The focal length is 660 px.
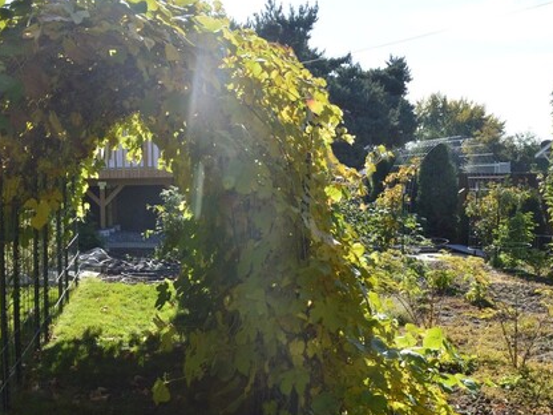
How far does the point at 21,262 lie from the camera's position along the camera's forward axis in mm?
6607

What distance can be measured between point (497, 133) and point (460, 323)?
1592 inches

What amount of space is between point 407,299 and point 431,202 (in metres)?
12.1

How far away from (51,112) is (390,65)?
28312 millimetres

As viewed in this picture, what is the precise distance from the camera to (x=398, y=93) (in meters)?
30.1

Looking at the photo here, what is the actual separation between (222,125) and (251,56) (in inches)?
13.1

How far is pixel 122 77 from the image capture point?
2960mm

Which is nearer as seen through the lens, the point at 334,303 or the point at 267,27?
the point at 334,303

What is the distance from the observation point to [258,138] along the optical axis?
269cm

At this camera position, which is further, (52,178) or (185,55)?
(52,178)

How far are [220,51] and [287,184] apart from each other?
0.62 meters

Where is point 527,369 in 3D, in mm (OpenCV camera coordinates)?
(2020, 1307, 5414)

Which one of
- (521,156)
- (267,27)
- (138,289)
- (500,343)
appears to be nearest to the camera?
(500,343)

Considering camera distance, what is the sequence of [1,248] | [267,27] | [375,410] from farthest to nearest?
1. [267,27]
2. [1,248]
3. [375,410]

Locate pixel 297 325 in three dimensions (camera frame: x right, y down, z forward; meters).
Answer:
(0.08, 0.48, 2.71)

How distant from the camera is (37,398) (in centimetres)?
452

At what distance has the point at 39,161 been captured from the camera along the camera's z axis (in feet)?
12.6

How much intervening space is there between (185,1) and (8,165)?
1.28m

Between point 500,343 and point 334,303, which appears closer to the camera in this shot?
point 334,303

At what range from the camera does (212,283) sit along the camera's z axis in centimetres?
351

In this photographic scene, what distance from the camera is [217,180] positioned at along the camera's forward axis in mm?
2830

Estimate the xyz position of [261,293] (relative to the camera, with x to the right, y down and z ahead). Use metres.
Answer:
(-0.06, 0.34, 2.60)

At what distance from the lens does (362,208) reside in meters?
7.95
